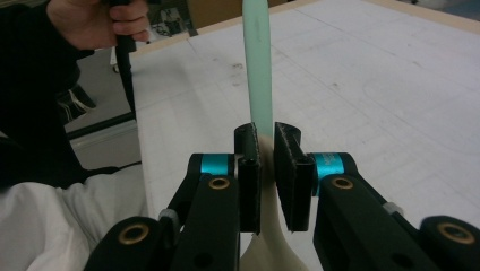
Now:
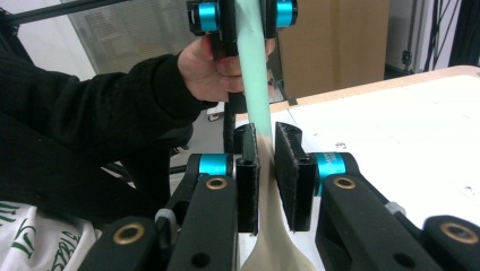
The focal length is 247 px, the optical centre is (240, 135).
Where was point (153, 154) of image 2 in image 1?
[31, 103]
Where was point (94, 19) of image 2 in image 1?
out of view
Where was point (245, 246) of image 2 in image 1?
[148, 170]
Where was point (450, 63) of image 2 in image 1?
out of view
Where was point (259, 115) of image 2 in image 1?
moved
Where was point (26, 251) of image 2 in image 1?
out of view
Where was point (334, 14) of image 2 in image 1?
out of view
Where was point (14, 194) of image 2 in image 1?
out of view
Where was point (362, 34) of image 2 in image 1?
out of view
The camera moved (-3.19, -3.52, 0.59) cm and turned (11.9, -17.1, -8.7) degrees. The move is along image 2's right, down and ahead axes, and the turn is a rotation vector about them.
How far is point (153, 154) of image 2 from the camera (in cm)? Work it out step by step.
Same point in image 1: (31, 103)
Lens distortion: small
Without the rotation = (31, 103) rotated by (-11.9, 17.1, 8.7) degrees = (138, 135)
Disparity in y = 135 - 154 = -19 px
Pixels from centre = 135 - 135 = 0 px
Depth = (focal length × move down - pixels from centre × move ahead) / disparity = (247 × (-3.52) - 0 × 0.59) / (-19) = (-869.44 - 0) / (-19) = -869.44 / (-19) = 45.8 cm
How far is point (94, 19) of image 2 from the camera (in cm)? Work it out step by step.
Same point in image 1: out of view, so can't triangulate
Estimated depth ≈ 206.4 cm
